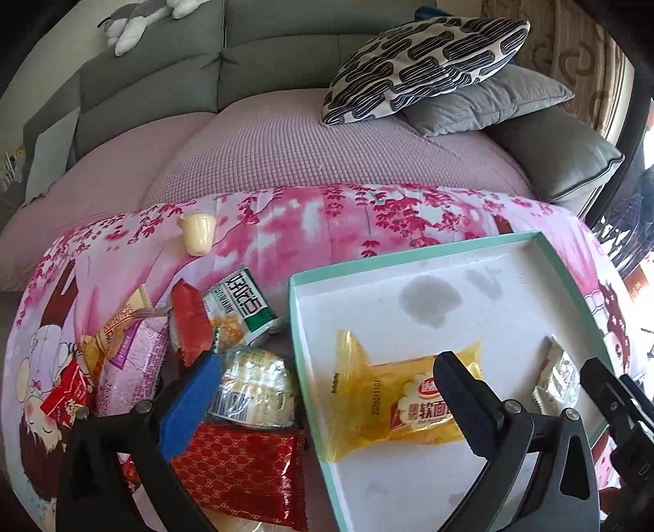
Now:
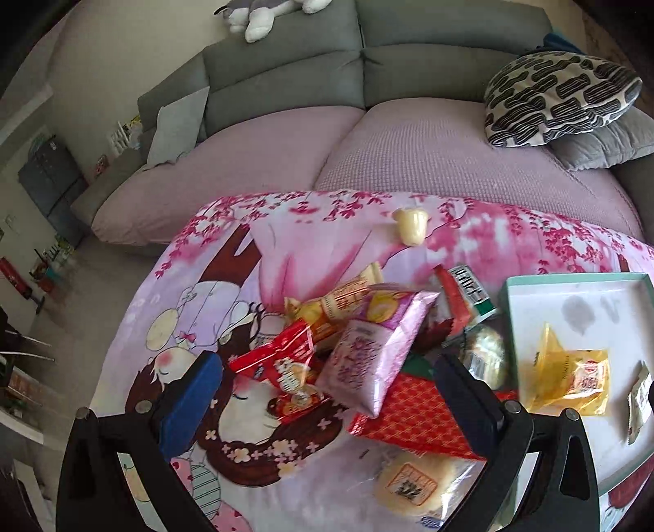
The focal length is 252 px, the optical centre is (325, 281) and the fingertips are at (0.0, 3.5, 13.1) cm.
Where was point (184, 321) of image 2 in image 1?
[33, 369]
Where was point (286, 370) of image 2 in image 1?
[71, 412]
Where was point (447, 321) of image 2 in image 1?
[179, 350]
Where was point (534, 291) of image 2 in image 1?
[343, 285]
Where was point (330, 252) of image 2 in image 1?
[125, 279]
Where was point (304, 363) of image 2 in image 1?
[82, 404]
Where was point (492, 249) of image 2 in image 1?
[295, 241]
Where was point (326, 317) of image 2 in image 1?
[103, 352]
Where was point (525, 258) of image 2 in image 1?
[341, 243]
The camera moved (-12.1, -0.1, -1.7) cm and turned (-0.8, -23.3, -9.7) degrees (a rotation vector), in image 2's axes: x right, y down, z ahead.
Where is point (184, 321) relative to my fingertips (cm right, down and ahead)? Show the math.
Match in image 1: (33, 369)
Lens distortion: too large to triangulate
Estimated depth ≈ 28.1 cm
Right of the camera ≈ -17.9 cm
Down from the camera ≈ 5.0 cm
Offset = (right, down, depth) − fingertips = (-17.9, 5.0, 28.1) − (0.0, 3.5, 13.1) = (-17.9, 1.5, 15.0) cm
Is that point where the fingertips would close? no
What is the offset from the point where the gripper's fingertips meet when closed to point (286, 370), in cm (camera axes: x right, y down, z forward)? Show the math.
Match in image 1: (71, 412)
Lens distortion: too large to triangulate
Estimated depth ≈ 17.8 cm
Right of the camera ≈ -3.0 cm
Down from the camera ≈ 6.6 cm
Offset = (right, down, depth) − fingertips = (-3.0, 6.6, 17.8) − (0.0, 3.5, 13.1) = (-3.0, 3.1, 4.7) cm
Is that point where the fingertips would close? no
